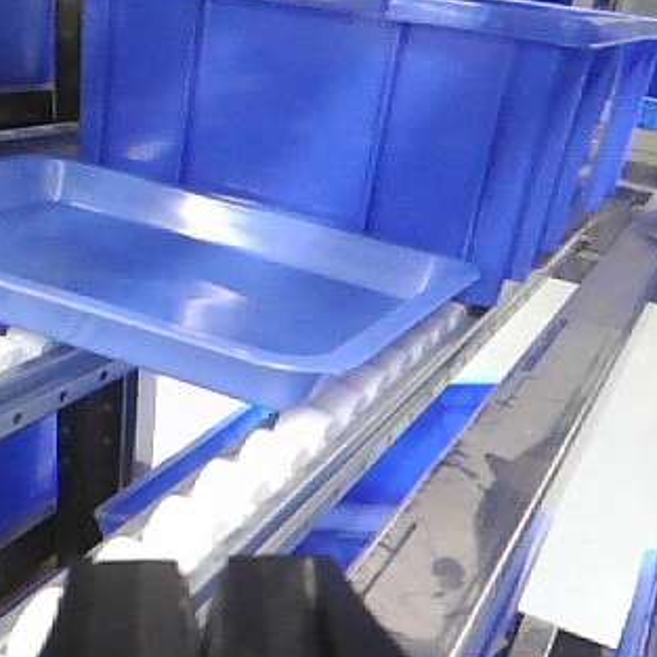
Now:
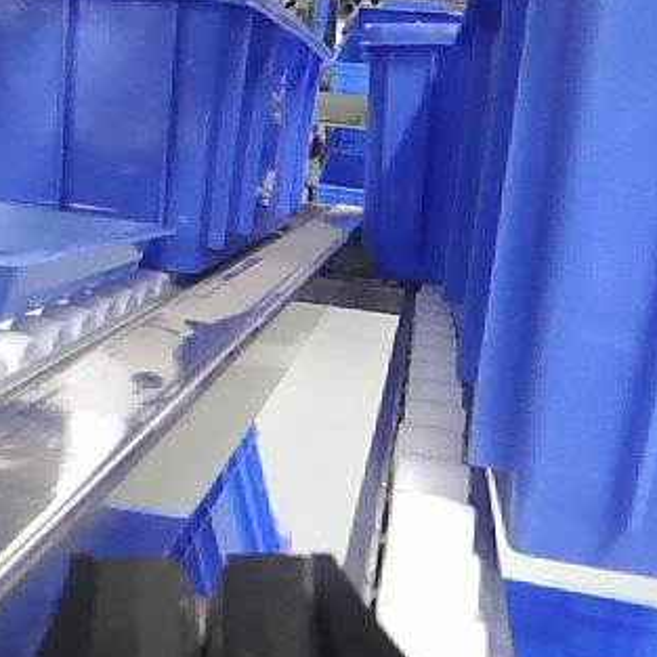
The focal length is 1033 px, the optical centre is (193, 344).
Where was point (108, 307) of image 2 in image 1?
[404, 360]
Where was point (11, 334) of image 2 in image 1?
[313, 413]
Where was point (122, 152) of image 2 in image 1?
[435, 181]
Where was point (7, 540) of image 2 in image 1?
out of view
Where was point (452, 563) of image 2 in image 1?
out of view
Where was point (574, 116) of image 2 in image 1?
out of view
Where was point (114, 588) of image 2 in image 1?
on the gripper
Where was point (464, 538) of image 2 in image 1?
out of view
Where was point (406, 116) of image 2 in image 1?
out of view
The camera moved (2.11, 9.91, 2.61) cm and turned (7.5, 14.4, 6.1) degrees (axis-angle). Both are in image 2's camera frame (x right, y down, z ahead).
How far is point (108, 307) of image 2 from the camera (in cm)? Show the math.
Match in image 1: (404, 360)
Lens distortion: small
Corrected for the turn = (404, 360) rotated by (-7.5, -14.4, -6.1) degrees = (150, 487)
Disparity in y = 487 − 307 = 180 px
Pixels from centre = 487 − 344 = 143 px
Depth = (focal length × move down − pixels from centre × move ahead) ÷ disparity = (1033 × 9.91 − 143 × 2.61) ÷ 180 = (10237.03 − 373.23) ÷ 180 = 9863.8 ÷ 180 = 54.8 cm
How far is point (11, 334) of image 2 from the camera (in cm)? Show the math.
Match in image 1: (313, 413)
Lens distortion: small
Corrected for the turn = (313, 413) rotated by (-7.5, -14.4, -6.1) degrees = (66, 552)
Disparity in y = 552 − 334 = 218 px
Pixels from centre = 552 − 344 = 208 px
Depth = (focal length × move down − pixels from centre × move ahead) ÷ disparity = (1033 × 9.91 − 208 × 2.61) ÷ 218 = (10237.03 − 542.88) ÷ 218 = 9694.15 ÷ 218 = 44.5 cm
